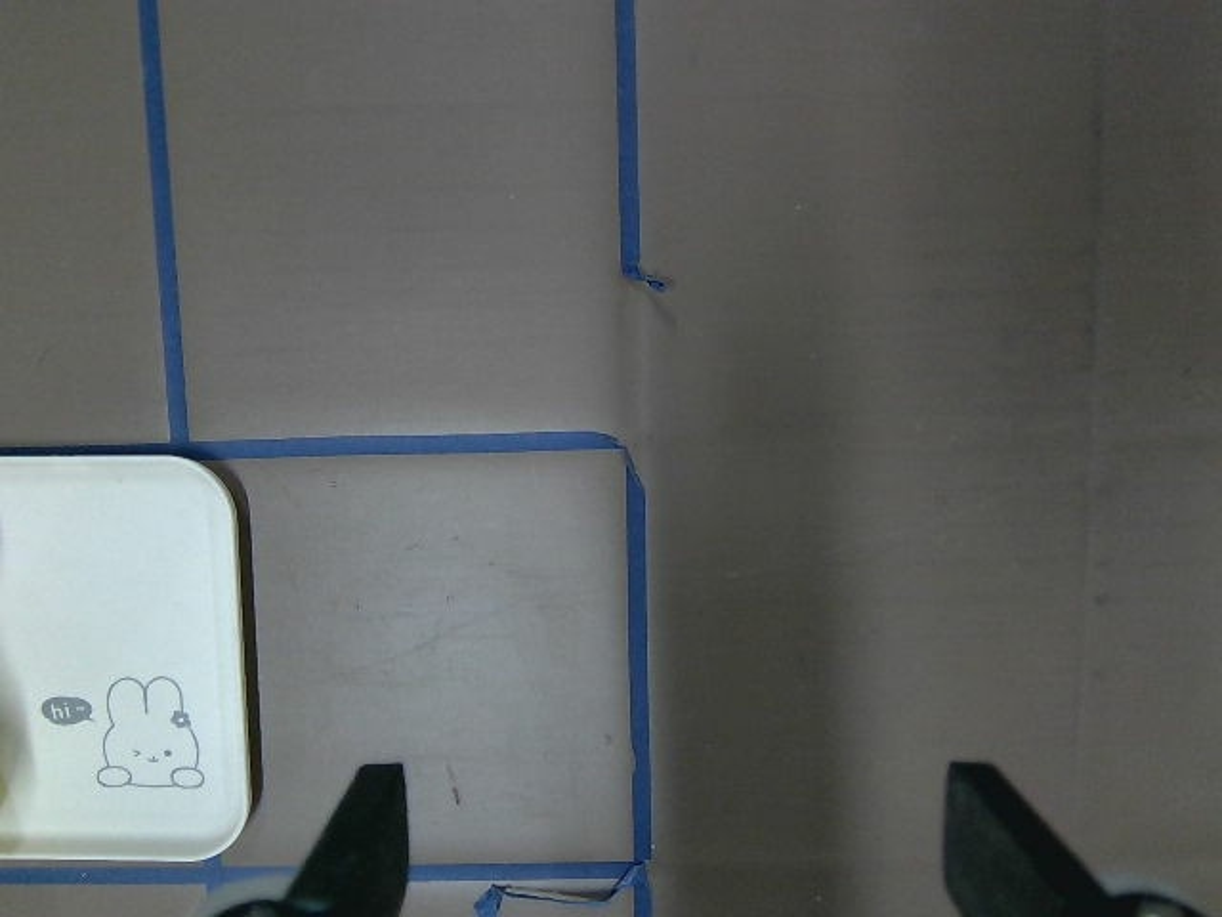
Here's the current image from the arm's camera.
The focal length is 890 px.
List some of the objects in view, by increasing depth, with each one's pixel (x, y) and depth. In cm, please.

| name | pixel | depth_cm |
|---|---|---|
| blue tape | [627, 157] | 44.8 |
| blue tape | [526, 442] | 46.6 |
| white plastic tray | [123, 715] | 48.6 |

